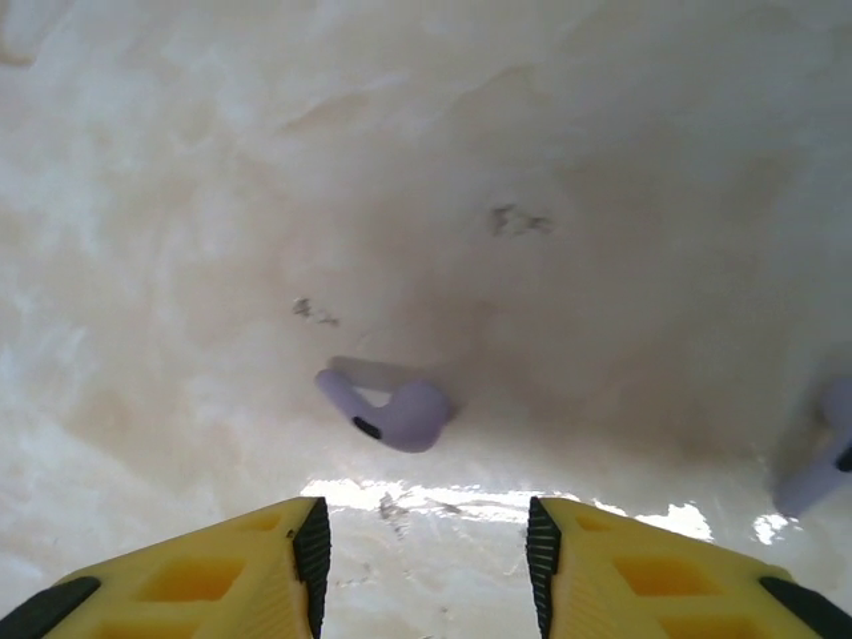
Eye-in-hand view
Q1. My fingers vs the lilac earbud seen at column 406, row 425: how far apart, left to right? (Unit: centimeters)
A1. 0.5 cm left

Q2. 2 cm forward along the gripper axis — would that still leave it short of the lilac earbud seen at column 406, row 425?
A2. yes

